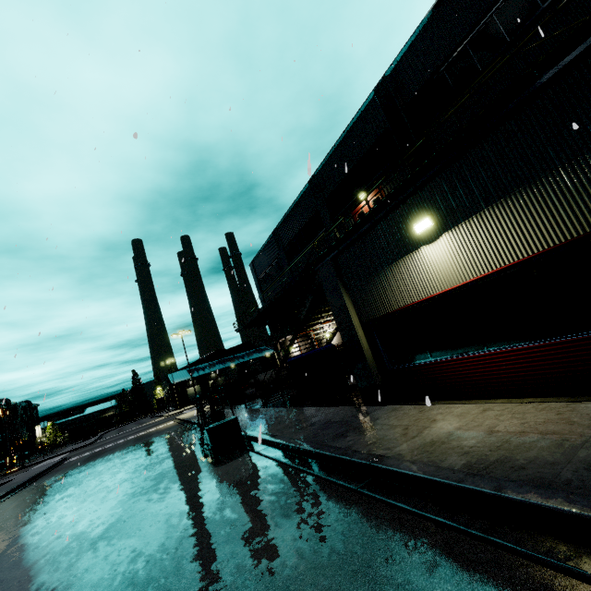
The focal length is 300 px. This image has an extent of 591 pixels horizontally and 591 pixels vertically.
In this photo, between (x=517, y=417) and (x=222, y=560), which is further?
(x=517, y=417)

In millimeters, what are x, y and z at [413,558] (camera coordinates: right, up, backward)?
(1232, -2749, -3092)

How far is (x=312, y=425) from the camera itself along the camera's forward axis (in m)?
9.16

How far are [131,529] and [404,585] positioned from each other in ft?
20.7

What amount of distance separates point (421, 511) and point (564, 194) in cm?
534

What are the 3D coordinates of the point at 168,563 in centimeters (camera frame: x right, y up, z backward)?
(-196, -415, -457)

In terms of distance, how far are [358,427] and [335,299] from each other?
4253 mm

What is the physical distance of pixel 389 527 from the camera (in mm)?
3689

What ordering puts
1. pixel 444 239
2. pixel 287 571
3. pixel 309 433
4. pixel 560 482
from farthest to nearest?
1. pixel 309 433
2. pixel 444 239
3. pixel 287 571
4. pixel 560 482

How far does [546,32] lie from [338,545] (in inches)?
650

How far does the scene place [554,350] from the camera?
5363 mm

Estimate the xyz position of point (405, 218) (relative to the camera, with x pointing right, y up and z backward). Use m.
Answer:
(2.81, 1.96, -7.52)

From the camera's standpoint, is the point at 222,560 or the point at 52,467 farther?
the point at 52,467

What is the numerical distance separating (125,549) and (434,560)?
5.68 meters

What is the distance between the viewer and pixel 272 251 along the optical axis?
31438 mm

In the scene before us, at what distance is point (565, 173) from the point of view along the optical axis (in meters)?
4.81

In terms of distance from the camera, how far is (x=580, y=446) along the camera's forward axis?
11.7 feet

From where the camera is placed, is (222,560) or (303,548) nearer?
(303,548)

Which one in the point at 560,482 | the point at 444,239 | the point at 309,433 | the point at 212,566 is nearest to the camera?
the point at 560,482

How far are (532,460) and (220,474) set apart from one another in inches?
294

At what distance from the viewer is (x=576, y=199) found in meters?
4.75

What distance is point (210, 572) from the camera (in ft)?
13.1

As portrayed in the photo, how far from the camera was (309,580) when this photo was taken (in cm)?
327
